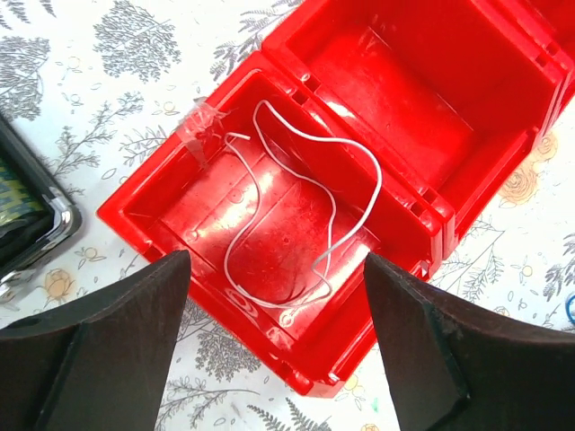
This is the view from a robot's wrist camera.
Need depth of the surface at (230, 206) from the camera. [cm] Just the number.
25.4
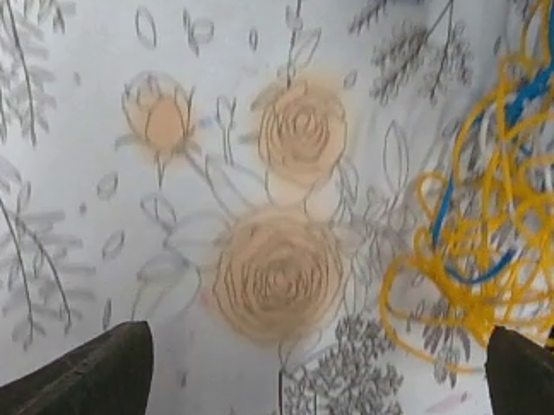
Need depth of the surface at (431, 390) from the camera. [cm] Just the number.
21.8
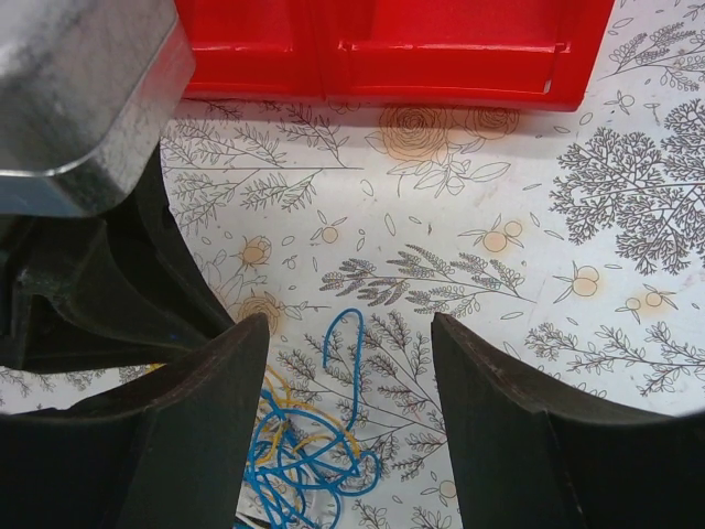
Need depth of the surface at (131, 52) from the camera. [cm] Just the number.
6.6
